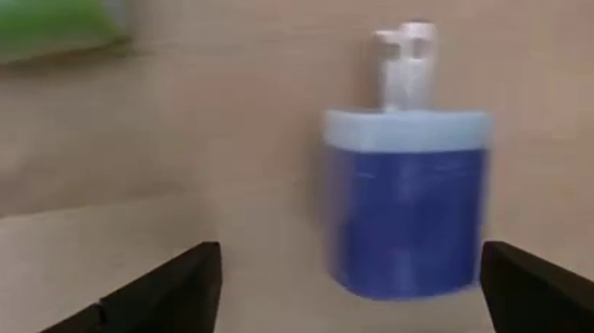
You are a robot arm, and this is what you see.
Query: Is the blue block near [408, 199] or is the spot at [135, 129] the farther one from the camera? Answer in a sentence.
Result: Of the blue block near [408, 199] and the spot at [135, 129], the one with the larger depth is the spot at [135, 129].
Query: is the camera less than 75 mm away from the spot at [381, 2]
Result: no
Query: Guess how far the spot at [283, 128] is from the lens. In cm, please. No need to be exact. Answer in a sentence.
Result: The range from the camera to the spot at [283, 128] is 11 cm.
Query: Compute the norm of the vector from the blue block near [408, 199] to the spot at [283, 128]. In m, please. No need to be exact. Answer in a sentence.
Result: The real-world distance between the blue block near [408, 199] and the spot at [283, 128] is approximately 0.04 m.
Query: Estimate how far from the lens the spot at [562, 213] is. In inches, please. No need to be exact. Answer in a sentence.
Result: Along the camera's viewing axis, the spot at [562, 213] is 5 in out.
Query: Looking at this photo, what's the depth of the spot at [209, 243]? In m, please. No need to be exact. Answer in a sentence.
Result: The spot at [209, 243] has a depth from the camera of 0.10 m.
